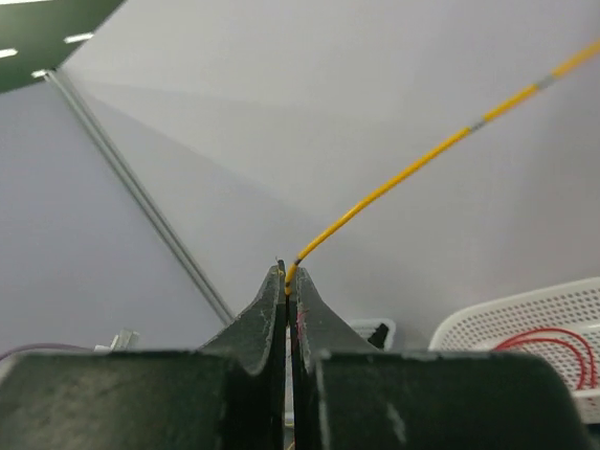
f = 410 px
| point column 338, row 188 depth (from camera) | 82 centimetres. |
| point column 554, row 243 range from camera | 71 centimetres. |
| point-to-point distance point column 67, row 175–point column 530, row 346 | 102 centimetres. |
| 3D dist point column 161, row 345 to point column 554, row 243 | 87 centimetres. |
| range to point column 543, row 145 | 63 centimetres. |
